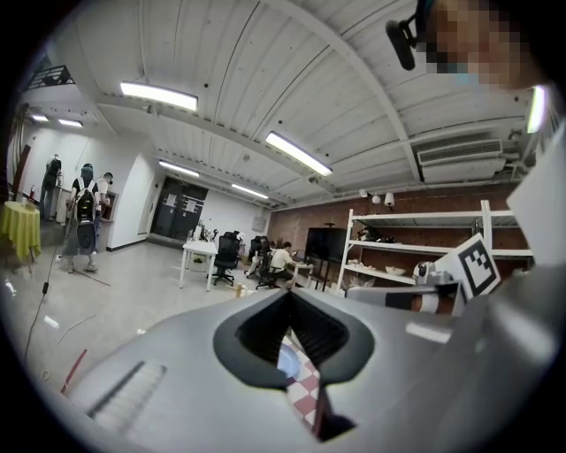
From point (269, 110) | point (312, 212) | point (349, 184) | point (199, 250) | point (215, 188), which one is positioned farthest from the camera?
point (215, 188)

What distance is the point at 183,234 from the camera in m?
4.256

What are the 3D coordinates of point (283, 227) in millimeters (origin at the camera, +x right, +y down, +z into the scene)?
(-38, 110, 5021)

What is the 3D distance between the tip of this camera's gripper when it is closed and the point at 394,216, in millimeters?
2120

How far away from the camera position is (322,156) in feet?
7.377

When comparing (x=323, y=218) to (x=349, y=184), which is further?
(x=323, y=218)

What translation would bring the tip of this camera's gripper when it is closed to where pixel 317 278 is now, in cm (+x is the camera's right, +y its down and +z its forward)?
(66.6, 105.2, 249.1)

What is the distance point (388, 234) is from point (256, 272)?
10.562ft

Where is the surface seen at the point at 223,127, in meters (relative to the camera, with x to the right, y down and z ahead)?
(-1.040, -1.656, 1.853)

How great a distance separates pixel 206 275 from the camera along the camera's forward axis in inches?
108.49

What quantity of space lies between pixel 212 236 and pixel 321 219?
11.903 feet

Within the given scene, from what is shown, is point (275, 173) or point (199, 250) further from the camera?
point (275, 173)

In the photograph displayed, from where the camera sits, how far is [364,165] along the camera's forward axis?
214.8 centimetres

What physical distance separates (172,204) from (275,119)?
186.63 inches

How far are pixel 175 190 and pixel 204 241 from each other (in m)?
2.996

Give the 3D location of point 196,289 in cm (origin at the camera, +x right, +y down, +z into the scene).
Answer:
(-156.2, 115.9, 198.4)

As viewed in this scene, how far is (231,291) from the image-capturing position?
7.724ft

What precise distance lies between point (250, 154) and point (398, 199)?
3.097 m

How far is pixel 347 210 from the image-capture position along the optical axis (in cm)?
299.8

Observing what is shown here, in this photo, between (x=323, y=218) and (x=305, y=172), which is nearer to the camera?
(x=305, y=172)

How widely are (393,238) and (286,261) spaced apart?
2119 mm

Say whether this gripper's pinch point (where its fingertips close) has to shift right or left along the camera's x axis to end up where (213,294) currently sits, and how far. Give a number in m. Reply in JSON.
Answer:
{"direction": "left", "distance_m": 1.264}

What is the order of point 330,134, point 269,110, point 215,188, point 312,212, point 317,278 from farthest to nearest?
1. point 215,188
2. point 312,212
3. point 317,278
4. point 330,134
5. point 269,110

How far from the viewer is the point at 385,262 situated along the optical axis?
1982mm

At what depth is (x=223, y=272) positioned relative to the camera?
2.861 metres

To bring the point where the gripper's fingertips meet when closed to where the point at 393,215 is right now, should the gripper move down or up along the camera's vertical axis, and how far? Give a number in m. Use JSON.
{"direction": "up", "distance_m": 0.188}

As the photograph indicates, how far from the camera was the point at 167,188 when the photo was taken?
3.956 meters
